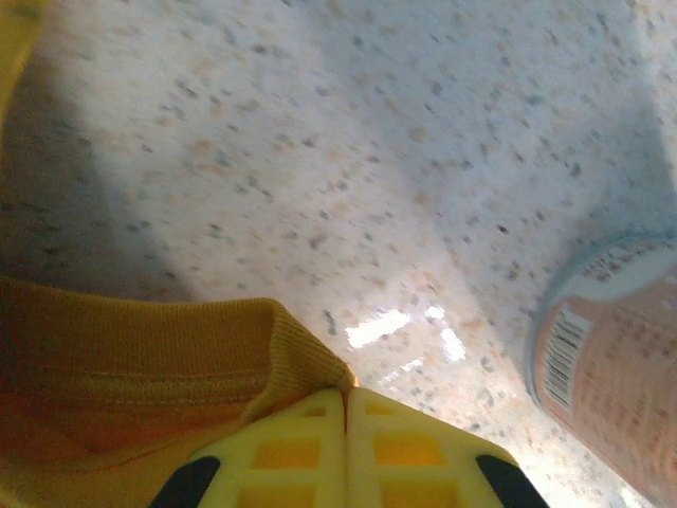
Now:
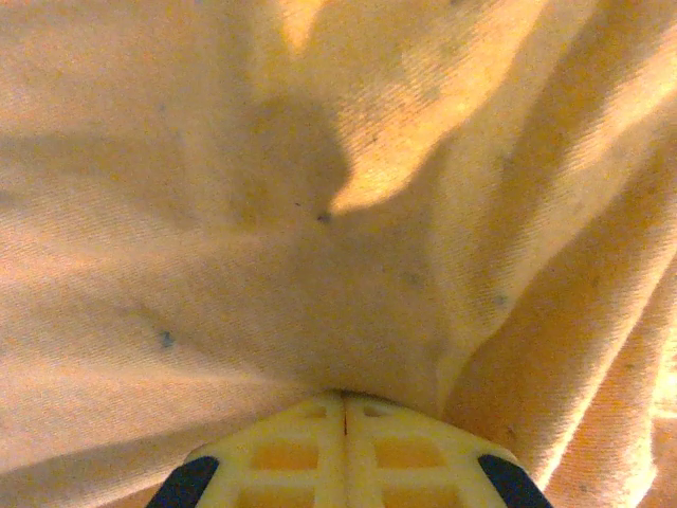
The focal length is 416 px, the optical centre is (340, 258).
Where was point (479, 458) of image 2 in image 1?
on the gripper
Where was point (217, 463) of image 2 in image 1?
on the gripper
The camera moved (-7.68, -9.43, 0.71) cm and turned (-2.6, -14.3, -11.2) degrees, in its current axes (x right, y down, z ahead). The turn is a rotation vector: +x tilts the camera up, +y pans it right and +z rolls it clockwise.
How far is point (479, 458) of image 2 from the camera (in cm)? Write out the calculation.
Match in image 1: it moves with the camera, so can't triangulate
Depth ≈ 6.2 cm
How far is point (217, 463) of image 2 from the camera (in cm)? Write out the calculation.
Match in image 1: it moves with the camera, so can't triangulate
Depth ≈ 6.2 cm
